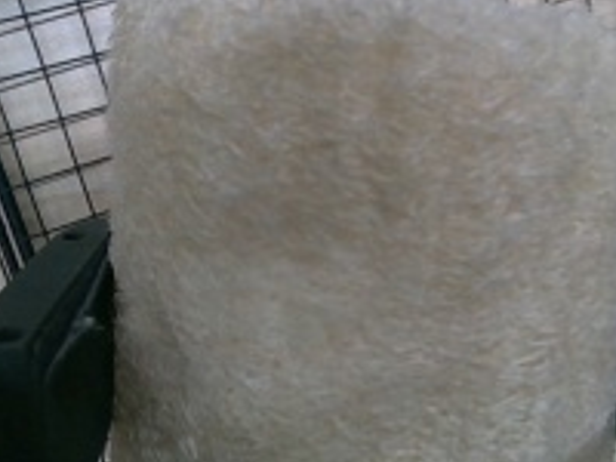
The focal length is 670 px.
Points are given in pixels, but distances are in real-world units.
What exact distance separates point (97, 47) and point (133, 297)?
4.43 inches

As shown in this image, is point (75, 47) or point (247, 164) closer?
point (247, 164)

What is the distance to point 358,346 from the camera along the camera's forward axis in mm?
67

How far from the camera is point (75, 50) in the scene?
0.543 feet

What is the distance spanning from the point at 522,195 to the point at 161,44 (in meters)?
0.04

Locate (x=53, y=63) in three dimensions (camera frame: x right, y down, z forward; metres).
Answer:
(-0.064, -0.042, 0.164)

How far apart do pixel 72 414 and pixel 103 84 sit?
0.12 metres

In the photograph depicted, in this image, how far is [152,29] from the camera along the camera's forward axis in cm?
6.5

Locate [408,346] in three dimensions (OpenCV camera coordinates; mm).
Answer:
(10, 12, 68)

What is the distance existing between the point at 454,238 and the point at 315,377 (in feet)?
0.06

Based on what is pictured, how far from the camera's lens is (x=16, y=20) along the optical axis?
15.8cm

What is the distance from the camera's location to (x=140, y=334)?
0.243 feet

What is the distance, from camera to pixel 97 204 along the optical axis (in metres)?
0.17

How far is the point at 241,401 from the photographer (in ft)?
0.23

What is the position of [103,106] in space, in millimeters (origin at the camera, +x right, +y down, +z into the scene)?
(-53, -32, 169)

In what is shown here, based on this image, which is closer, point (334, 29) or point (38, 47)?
point (334, 29)

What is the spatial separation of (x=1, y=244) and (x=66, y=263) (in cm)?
9.9

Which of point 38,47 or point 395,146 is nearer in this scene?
point 395,146

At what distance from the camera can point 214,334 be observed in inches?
2.71

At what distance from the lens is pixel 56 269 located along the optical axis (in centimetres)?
7.9
